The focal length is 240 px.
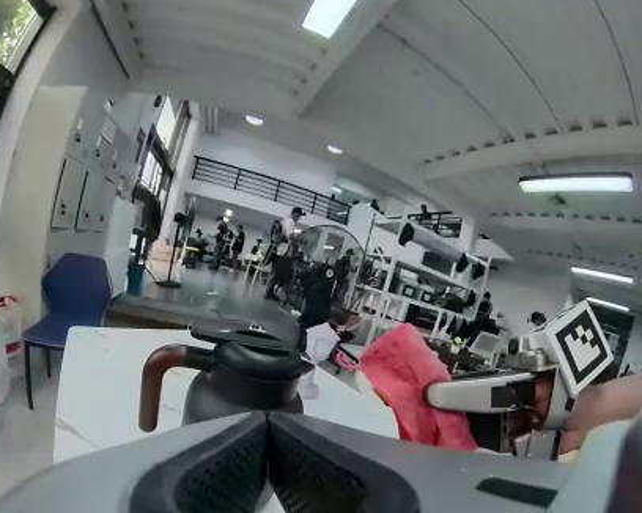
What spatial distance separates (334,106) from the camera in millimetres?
2616

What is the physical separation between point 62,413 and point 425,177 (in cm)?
400.2

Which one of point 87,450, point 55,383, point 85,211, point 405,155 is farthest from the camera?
point 405,155

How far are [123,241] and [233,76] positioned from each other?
2.17 metres

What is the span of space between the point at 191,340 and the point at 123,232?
2.08 meters

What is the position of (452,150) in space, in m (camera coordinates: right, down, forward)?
(1.661, -1.340, 2.853)

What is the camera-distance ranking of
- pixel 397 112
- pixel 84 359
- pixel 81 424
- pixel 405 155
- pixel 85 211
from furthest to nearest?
pixel 405 155 > pixel 397 112 > pixel 85 211 > pixel 84 359 > pixel 81 424

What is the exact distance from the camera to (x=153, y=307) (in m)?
1.99

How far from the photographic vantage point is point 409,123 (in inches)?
103.93

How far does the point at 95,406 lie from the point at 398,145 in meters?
3.66

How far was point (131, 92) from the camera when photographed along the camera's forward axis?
1956mm

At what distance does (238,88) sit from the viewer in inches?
91.37

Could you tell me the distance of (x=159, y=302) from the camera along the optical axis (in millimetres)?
2186

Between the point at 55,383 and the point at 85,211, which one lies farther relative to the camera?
the point at 85,211

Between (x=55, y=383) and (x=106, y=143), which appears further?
(x=106, y=143)

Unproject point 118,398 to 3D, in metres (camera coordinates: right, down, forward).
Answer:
(-0.347, 0.245, 0.270)

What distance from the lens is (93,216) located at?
1.30 metres

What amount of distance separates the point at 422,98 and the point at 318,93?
1.06 metres

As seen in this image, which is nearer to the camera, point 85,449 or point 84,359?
point 85,449

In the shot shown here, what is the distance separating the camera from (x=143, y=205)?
3.09 m

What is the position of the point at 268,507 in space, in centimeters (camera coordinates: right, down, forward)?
(-4.9, 32.2, 19.9)

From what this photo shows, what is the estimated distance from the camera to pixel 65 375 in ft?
0.80

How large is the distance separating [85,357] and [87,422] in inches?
8.29
